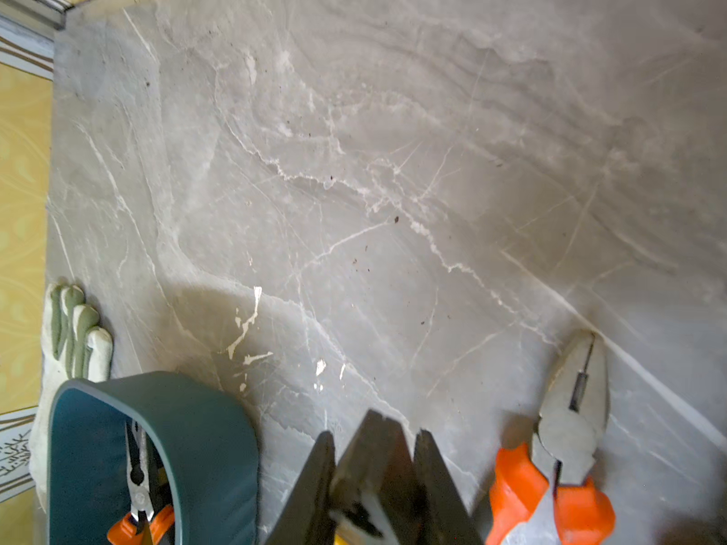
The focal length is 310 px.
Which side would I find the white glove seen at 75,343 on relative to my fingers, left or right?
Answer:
I'd say left.
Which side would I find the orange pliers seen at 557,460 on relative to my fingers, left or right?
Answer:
I'd say right.
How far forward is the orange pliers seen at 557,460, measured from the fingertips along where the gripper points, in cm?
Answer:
Around 2.2 centimetres to go.
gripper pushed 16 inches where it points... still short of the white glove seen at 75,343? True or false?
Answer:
False
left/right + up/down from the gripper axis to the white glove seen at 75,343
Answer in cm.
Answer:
Move 30.8 centimetres left and 11.5 centimetres down.
